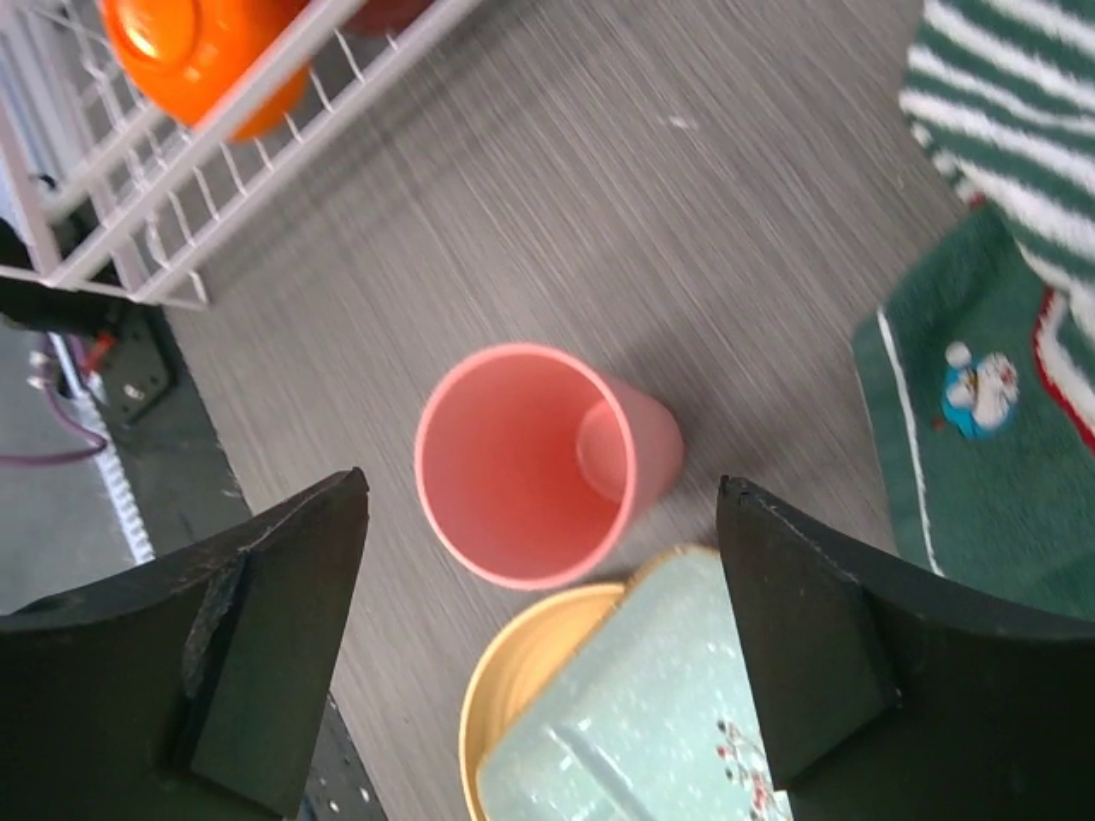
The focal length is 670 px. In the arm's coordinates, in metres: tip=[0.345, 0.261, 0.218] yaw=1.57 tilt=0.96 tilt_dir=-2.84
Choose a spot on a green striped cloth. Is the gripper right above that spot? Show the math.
Green striped cloth: pixel (998, 98)
Where the gripper would land: (636, 469)
Offset right in the image: about 0.120 m
Offset up in the image: about 0.140 m
Image right, in the arm's axes = (cos(yaw), sin(yaw)) = (cos(1.57), sin(1.57)) = (0.001, 1.000)
Image up, in the arm's axes = (-sin(yaw), cos(yaw)) = (-1.000, 0.001)
Move = offset right * image right + offset up * image up = 0.120 * (0.001, 1.000) + 0.140 * (-1.000, 0.001) = (-0.140, 0.120) m
New position = tip + move = (0.345, 0.261) + (-0.140, 0.120) = (0.205, 0.381) m
Length of the move = sqrt((-0.140)^2 + 0.120^2) = 0.184 m
Lined up (within 0.02 m)? 0.184 >= 0.02, so no
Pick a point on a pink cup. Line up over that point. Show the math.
Pink cup: pixel (541, 454)
Where the gripper would land: (636, 469)
Offset right in the image: about -0.069 m
Offset up in the image: about 0.001 m
Image right, in the arm's axes = (cos(yaw), sin(yaw)) = (cos(1.57), sin(1.57)) = (0.001, 1.000)
Image up, in the arm's axes = (-sin(yaw), cos(yaw)) = (-1.000, 0.001)
Move = offset right * image right + offset up * image up = -0.069 * (0.001, 1.000) + 0.001 * (-1.000, 0.001) = (-0.001, -0.069) m
New position = tip + move = (0.345, 0.261) + (-0.001, -0.069) = (0.344, 0.192) m
Length of the move = sqrt((-0.001)^2 + (-0.069)^2) = 0.069 m
Lined up before the move (within 0.02 m)? 0.069 >= 0.02, so no
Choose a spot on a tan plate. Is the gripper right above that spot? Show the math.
Tan plate: pixel (544, 633)
Where the gripper would land: (636, 469)
Offset right in the image: about -0.080 m
Offset up in the image: about -0.097 m
Image right, in the arm's axes = (cos(yaw), sin(yaw)) = (cos(1.57), sin(1.57)) = (0.001, 1.000)
Image up, in the arm's axes = (-sin(yaw), cos(yaw)) = (-1.000, 0.001)
Move = offset right * image right + offset up * image up = -0.080 * (0.001, 1.000) + (-0.097) * (-1.000, 0.001) = (0.097, -0.080) m
New position = tip + move = (0.345, 0.261) + (0.097, -0.080) = (0.442, 0.181) m
Length of the move = sqrt(0.097^2 + (-0.080)^2) = 0.126 m
Lined up (within 0.02 m)? 0.126 >= 0.02, so no
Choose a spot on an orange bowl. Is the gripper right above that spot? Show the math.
Orange bowl: pixel (183, 50)
Where the gripper would land: (636, 469)
Offset right in the image: about -0.246 m
Offset up in the image: about 0.206 m
Image right, in the arm's axes = (cos(yaw), sin(yaw)) = (cos(1.57), sin(1.57)) = (0.001, 1.000)
Image up, in the arm's axes = (-sin(yaw), cos(yaw)) = (-1.000, 0.001)
Move = offset right * image right + offset up * image up = -0.246 * (0.001, 1.000) + 0.206 * (-1.000, 0.001) = (-0.206, -0.246) m
New position = tip + move = (0.345, 0.261) + (-0.206, -0.246) = (0.139, 0.015) m
Length of the move = sqrt((-0.206)^2 + (-0.246)^2) = 0.321 m
Lined up (within 0.02 m)? 0.321 >= 0.02, so no
